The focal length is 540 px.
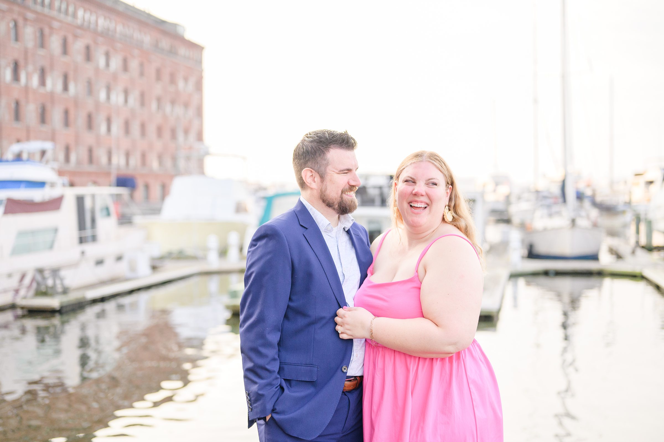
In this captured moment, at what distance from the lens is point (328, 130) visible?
2.77 metres

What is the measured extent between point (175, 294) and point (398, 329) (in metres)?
11.5

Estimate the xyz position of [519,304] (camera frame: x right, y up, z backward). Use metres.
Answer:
(4.00, -1.77, -11.61)

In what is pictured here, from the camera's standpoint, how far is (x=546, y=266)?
1599 centimetres

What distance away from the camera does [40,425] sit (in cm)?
544

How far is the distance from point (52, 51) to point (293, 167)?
45.9 metres

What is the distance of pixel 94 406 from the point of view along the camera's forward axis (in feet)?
19.5

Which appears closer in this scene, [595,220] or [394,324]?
[394,324]

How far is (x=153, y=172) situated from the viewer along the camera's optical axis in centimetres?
5466

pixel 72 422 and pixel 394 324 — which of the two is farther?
pixel 72 422

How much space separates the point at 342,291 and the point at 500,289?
958 centimetres

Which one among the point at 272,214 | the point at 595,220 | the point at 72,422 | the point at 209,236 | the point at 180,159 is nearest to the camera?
the point at 72,422

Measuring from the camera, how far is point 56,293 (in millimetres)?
11836

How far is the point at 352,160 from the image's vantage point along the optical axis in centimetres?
278

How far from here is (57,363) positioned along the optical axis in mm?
7590

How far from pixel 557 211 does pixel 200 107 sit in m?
47.6

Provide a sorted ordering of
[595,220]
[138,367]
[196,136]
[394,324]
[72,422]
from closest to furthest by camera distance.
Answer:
[394,324]
[72,422]
[138,367]
[595,220]
[196,136]

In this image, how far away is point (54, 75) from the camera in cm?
4256

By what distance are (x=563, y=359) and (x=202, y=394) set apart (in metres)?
4.85

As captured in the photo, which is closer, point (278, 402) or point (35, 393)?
point (278, 402)

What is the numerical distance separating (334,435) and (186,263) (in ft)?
53.2

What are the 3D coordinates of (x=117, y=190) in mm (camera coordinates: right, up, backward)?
(-5764, 825, -14641)

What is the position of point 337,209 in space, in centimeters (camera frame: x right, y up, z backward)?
(3, 6, -283)
